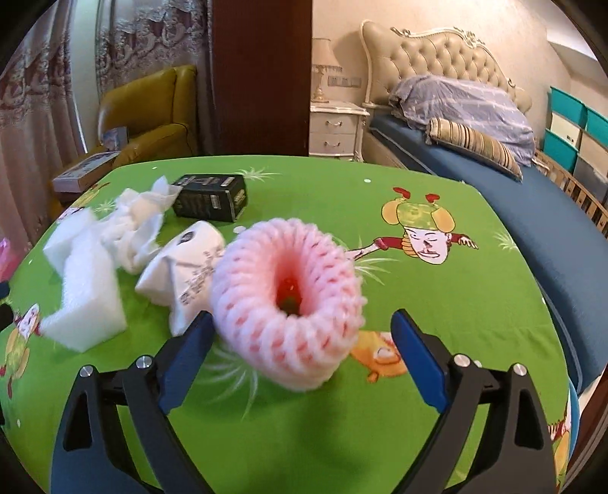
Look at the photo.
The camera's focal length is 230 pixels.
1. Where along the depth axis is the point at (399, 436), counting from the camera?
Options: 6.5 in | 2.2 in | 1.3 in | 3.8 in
3.8 in
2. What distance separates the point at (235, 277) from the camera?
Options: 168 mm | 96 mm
96 mm
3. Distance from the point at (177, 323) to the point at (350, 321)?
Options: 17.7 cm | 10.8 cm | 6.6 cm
10.8 cm
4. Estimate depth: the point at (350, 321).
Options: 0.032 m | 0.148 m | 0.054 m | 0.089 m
0.089 m
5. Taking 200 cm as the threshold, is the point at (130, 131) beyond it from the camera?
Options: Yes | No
No
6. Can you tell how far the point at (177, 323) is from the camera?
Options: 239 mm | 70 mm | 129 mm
129 mm
